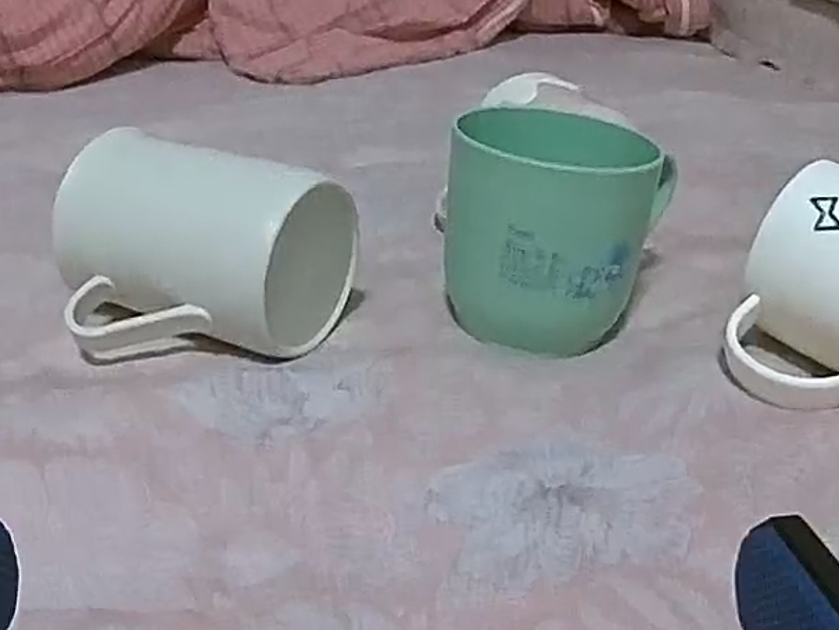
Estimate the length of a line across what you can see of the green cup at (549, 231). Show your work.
Actual span ≈ 8.2 cm
Opposite edges: (447, 206), (639, 254)
Span in pixels = √((639 − 447)² + (254 − 206)²) = 198 px
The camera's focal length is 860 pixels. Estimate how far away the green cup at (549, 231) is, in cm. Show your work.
Depth = focal length × actual span / span in pixels = 860 × 8.2 / 198 = 35.6 cm
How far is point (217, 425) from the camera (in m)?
0.287
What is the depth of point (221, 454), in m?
0.272
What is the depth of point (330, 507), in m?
0.248
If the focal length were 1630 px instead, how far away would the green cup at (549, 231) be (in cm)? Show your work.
Depth = focal length × actual span / span in pixels = 1630 × 8.2 / 198 = 67.5 cm
